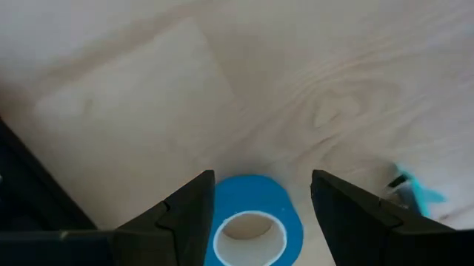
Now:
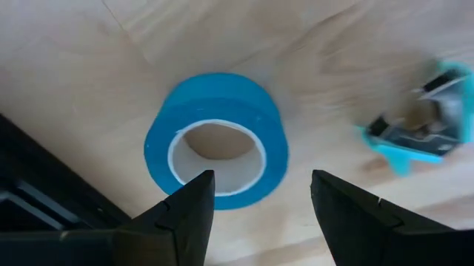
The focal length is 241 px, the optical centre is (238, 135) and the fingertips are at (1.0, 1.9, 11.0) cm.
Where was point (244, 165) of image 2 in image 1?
[268, 241]
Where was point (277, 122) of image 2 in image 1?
[290, 207]
